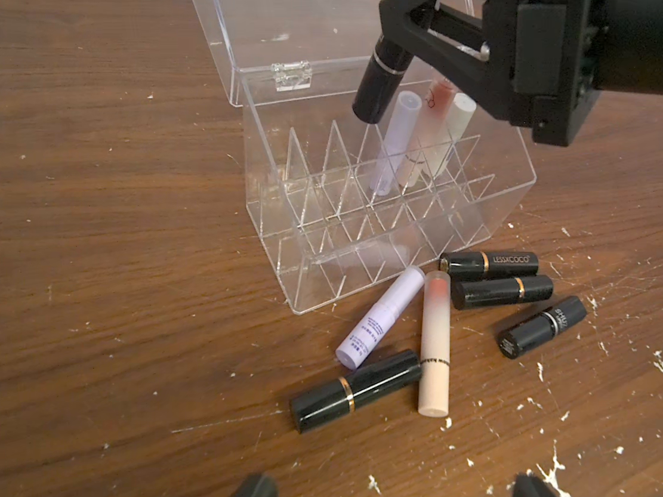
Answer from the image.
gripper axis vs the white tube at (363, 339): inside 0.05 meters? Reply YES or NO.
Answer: NO
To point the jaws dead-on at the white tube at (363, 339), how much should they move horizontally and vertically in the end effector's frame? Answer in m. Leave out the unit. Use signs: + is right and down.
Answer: -0.016, 0.068
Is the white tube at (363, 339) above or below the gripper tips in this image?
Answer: above
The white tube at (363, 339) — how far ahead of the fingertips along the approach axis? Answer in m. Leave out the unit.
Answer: 0.137
